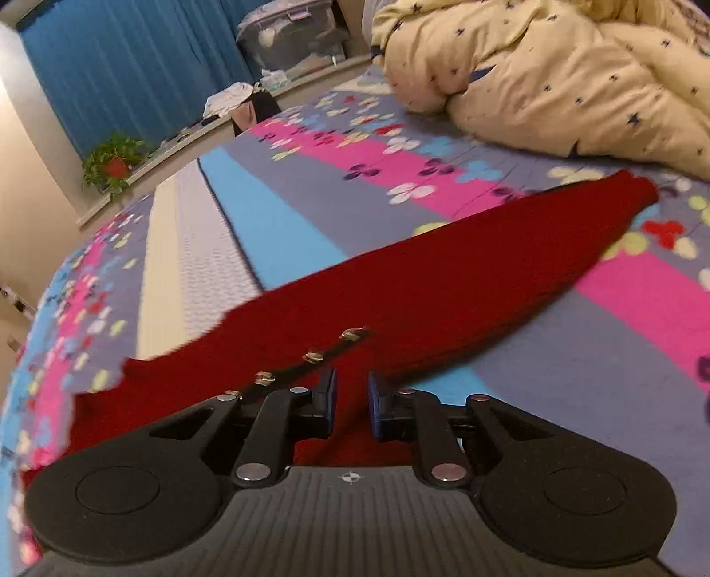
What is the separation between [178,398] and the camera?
27.4 centimetres

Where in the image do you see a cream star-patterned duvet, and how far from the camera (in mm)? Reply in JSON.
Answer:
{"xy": [554, 66], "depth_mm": 310}

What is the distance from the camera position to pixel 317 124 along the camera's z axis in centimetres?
88.6

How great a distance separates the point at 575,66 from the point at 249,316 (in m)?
0.526

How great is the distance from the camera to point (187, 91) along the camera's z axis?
174.3 cm

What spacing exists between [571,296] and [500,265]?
2.75 inches

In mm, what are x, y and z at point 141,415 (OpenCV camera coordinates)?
(-214, 120, 274)

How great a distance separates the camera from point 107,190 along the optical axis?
4.586 ft

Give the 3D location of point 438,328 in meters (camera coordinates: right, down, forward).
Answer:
(0.063, 0.023, 0.237)

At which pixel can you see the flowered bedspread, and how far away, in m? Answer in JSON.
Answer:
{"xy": [288, 221], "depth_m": 0.484}

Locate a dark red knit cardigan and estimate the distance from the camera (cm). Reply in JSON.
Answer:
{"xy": [443, 289], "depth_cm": 26.6}

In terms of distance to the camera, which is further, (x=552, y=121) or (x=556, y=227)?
(x=552, y=121)

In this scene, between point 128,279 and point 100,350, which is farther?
point 128,279

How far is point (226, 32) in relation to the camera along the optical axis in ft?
5.272

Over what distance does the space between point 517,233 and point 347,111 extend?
80.0 cm

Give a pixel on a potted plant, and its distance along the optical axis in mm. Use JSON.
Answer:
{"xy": [112, 161], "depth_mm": 1420}

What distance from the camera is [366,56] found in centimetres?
161.5

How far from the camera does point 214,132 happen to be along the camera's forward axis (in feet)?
4.970

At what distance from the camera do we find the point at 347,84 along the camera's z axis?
4.080 feet

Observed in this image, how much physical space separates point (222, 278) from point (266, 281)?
86 millimetres
